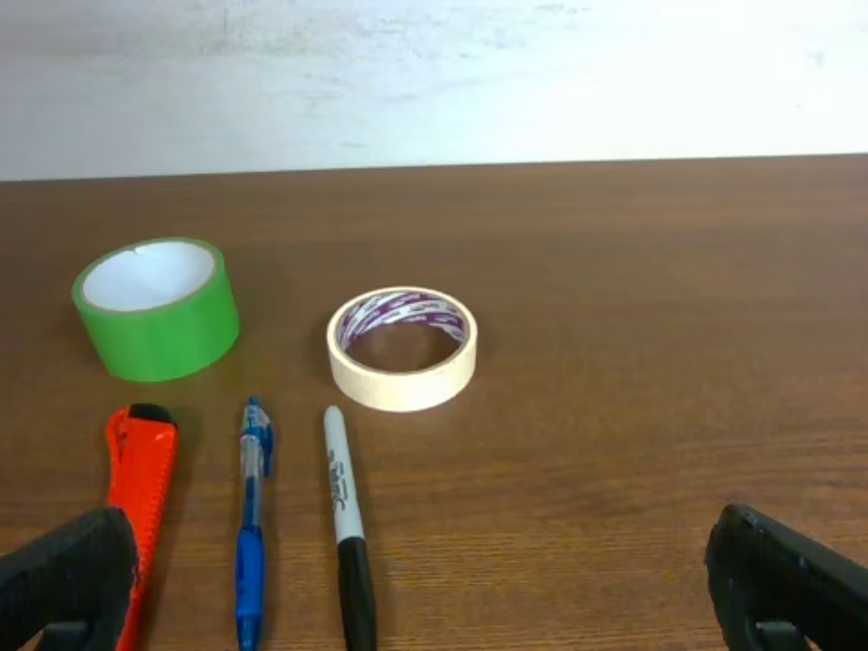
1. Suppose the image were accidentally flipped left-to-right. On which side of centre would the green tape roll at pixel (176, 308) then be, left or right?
right
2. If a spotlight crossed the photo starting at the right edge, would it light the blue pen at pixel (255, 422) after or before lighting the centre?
after
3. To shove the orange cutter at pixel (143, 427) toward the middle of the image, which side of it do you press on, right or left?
left
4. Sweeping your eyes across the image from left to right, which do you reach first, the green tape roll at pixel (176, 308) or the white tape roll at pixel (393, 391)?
the green tape roll
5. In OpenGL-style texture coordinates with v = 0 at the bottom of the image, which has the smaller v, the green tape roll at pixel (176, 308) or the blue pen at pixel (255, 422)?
the blue pen
